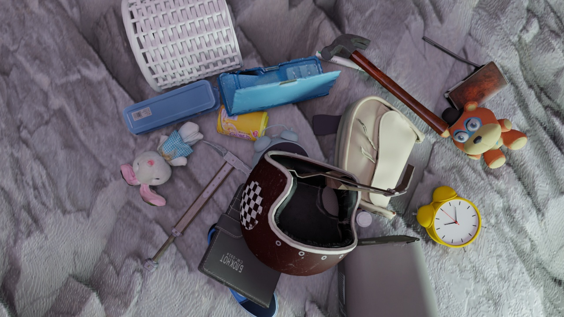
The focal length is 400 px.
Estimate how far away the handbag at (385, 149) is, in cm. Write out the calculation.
Edge pixels: (397, 108), (360, 207)
Physical size parallel to the image plane ≈ 21.9 cm
Size in the image = √((397 - 360)² + (207 - 108)²) = 106 px
Distance from the camera = focal length · physical size / size in the image = 400 · 21.9 / 106 = 82.6 cm
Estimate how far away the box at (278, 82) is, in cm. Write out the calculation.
Edge pixels: (220, 95), (340, 72)
Physical size parallel to the image plane ≈ 24.9 cm
Size in the image = √((340 - 220)² + (95 - 72)²) = 122 px
Distance from the camera = focal length · physical size / size in the image = 400 · 24.9 / 122 = 81.6 cm
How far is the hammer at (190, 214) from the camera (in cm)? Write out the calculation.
Edge pixels: (243, 162), (143, 266)
Physical size parallel to the image plane ≈ 31.6 cm
Size in the image = √((243 - 143)² + (266 - 162)²) = 144 px
Distance from the camera = focal length · physical size / size in the image = 400 · 31.6 / 144 = 87.8 cm
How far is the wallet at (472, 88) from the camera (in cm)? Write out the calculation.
Edge pixels: (452, 106), (501, 71)
Physical size parallel to the image plane ≈ 13.3 cm
Size in the image = √((501 - 452)² + (106 - 71)²) = 60 px
Distance from the camera = focal length · physical size / size in the image = 400 · 13.3 / 60 = 88.7 cm
